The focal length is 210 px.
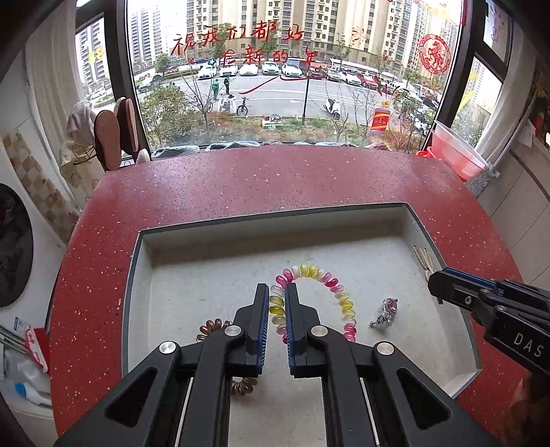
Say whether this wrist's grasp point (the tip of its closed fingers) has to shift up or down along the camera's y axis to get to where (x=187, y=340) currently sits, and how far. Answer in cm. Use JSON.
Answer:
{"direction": "down", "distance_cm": 5.0}

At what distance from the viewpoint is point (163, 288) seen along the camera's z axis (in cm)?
17.2

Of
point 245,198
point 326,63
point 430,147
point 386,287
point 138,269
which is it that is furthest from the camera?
point 430,147

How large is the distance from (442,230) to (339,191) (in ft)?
0.554

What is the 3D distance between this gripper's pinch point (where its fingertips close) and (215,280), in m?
0.075

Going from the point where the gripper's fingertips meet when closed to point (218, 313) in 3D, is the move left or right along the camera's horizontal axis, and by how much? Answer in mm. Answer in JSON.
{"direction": "left", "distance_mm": 49}

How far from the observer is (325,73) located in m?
0.737

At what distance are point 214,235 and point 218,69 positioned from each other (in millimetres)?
903

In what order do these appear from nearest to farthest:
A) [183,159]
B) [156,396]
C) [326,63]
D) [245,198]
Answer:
[156,396], [245,198], [183,159], [326,63]

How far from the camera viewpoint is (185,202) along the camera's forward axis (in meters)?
0.243

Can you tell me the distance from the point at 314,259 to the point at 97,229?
0.277 m

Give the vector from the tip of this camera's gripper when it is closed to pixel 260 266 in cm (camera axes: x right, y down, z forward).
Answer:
(-1.5, -0.6, 6.3)

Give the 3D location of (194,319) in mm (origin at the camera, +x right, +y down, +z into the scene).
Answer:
(-70, 70, 158)

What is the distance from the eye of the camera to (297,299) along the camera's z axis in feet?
0.335

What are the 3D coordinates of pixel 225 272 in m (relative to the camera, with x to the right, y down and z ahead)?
(-0.047, 0.033, 0.187)

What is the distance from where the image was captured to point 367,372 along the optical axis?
0.206 feet

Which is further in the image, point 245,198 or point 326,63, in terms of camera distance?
point 326,63

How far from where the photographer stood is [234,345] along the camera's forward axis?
7.4 centimetres

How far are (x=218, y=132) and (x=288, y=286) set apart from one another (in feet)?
3.492

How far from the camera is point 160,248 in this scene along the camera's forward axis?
0.603 feet

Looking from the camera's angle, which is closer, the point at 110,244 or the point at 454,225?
the point at 110,244

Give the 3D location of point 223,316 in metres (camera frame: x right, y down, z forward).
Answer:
(-0.044, 0.067, 0.162)

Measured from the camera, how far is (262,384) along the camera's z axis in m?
0.130

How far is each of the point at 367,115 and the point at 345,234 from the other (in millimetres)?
1014

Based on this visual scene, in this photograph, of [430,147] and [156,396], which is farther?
[430,147]

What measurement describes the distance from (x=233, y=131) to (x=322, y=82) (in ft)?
1.643

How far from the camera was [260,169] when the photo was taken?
28.7 centimetres
